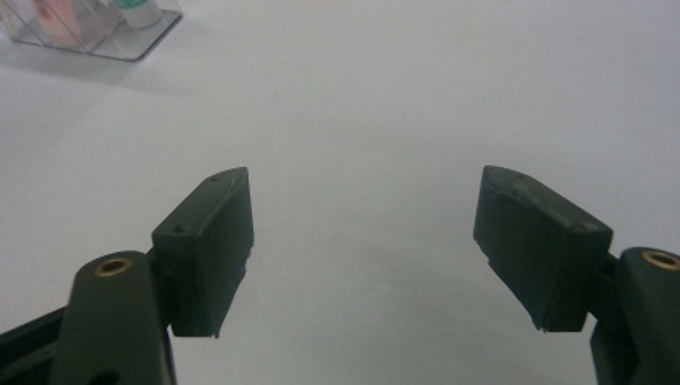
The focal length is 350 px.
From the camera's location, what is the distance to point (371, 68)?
0.205 metres

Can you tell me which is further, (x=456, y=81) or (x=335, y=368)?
(x=456, y=81)

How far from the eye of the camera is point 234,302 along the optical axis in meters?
0.138

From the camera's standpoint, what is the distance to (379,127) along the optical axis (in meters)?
0.179

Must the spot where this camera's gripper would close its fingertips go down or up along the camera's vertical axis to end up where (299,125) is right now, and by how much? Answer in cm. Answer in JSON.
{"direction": "up", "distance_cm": 4.2}

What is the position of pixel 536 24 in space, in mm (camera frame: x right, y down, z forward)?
(120, -102, 210)

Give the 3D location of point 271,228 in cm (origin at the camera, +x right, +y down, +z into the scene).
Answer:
(-3.0, 1.6, 15.4)

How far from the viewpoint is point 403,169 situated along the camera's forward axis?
16.4 cm

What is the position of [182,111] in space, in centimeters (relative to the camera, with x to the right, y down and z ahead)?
(-9.1, -4.7, 20.2)

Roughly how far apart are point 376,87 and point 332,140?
0.044 metres

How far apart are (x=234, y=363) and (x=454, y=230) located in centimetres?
9.9

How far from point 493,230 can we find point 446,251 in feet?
0.216

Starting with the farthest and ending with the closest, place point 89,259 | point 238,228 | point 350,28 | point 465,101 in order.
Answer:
point 350,28
point 465,101
point 89,259
point 238,228

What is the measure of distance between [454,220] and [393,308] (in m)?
0.046

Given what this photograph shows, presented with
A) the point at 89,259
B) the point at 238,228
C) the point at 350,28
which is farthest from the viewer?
the point at 350,28

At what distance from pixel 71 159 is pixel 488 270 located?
217 millimetres

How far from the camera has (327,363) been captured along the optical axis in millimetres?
123

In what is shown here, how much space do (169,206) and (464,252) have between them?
0.135 m

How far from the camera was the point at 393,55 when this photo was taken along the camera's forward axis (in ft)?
0.686

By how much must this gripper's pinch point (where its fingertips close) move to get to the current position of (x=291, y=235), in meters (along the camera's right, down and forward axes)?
(-0.030, 0.012, 0.039)

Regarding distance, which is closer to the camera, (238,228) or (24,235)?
(238,228)

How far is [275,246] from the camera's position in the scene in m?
0.149

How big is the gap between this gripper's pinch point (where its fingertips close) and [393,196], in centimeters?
4.7

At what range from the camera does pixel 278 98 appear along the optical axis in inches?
7.83

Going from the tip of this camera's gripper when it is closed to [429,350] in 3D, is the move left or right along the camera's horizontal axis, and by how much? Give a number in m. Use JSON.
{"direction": "right", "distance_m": 0.022}

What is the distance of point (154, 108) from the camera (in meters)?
0.206

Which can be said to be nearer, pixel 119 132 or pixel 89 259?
pixel 89 259
